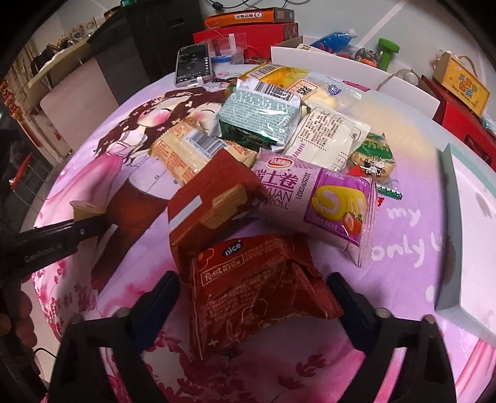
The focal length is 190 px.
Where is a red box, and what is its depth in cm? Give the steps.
Position in the image: (210, 204)
Endpoints: (170, 248), (247, 166)
Apparent span = √((247 − 170)² + (248 − 166)²) = 112 px
True span ≈ 6.7 cm
Depth = focal length × true span / apparent span = 190 × 6.7 / 112 = 11.4 cm
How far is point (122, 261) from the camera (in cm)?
13.8
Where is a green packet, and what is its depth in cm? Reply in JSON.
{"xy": [257, 117], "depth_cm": 13.5}
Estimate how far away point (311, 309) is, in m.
0.082
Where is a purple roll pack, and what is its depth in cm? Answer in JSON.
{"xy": [316, 201], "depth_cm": 10.8}
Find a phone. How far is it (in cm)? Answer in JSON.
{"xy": [194, 63], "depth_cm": 29.1}
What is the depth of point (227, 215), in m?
0.109
